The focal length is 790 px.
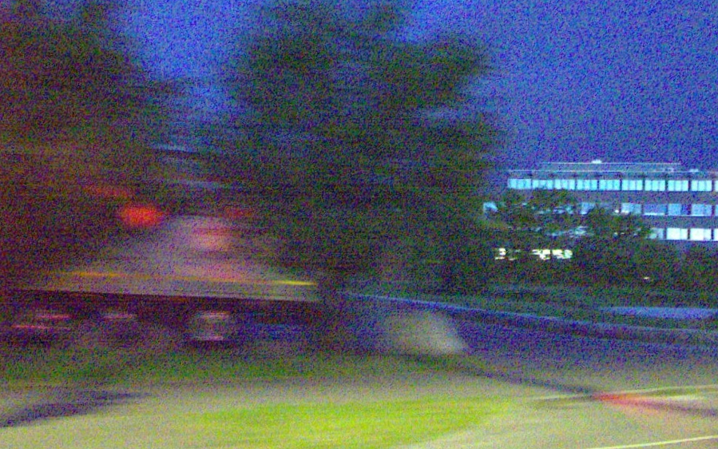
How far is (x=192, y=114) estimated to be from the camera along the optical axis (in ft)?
38.4

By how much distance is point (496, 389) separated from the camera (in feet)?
40.0

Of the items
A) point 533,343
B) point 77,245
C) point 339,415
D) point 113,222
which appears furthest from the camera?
point 533,343

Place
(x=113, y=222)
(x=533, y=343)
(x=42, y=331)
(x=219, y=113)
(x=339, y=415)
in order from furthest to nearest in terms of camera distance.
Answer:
(x=533, y=343), (x=42, y=331), (x=219, y=113), (x=113, y=222), (x=339, y=415)

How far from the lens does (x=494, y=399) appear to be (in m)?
11.2

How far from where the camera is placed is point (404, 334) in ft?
49.3

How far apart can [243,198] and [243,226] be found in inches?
32.8

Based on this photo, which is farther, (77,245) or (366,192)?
(366,192)

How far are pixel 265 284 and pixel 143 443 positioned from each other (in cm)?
857

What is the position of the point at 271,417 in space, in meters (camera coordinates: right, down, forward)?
(-1.01, 2.12, 8.90)

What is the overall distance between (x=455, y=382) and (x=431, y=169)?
11.7 feet

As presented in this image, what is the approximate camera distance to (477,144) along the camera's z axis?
13256 millimetres

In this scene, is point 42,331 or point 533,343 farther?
point 533,343

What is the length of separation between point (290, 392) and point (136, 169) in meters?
3.81

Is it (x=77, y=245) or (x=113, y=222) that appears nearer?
(x=113, y=222)

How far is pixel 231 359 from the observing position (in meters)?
14.9

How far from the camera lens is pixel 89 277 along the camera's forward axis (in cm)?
1572

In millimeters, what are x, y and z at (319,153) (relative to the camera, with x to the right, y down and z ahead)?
(-646, -1103, 13026)

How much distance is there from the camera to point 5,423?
28.4 ft

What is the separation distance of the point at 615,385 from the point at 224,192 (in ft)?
25.7

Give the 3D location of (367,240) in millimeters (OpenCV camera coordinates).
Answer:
(152, 253, 12916)

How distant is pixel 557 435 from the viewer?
8.95m

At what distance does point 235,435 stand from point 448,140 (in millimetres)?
7585
